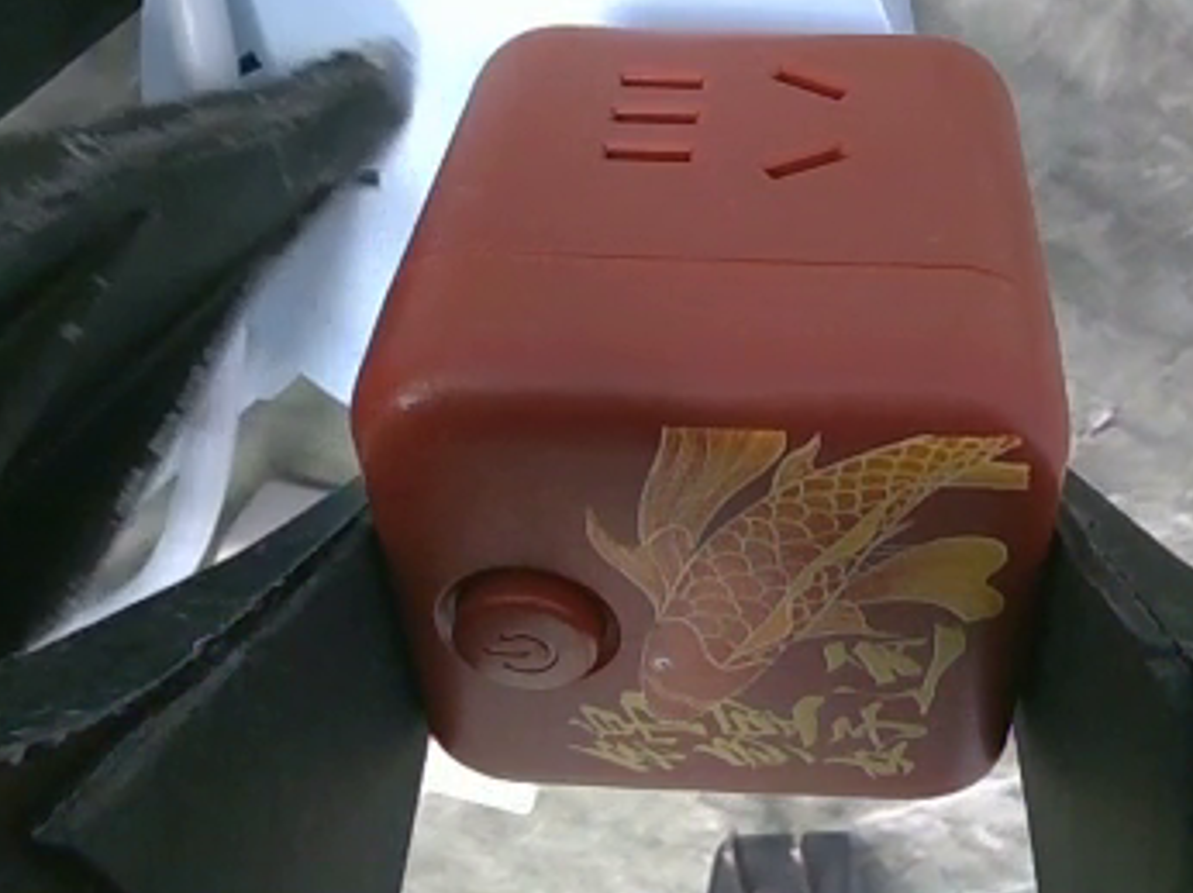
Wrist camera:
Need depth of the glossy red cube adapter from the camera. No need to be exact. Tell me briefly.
That's 10 cm.
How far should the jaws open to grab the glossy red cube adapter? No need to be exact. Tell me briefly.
Best guess: 5 cm.
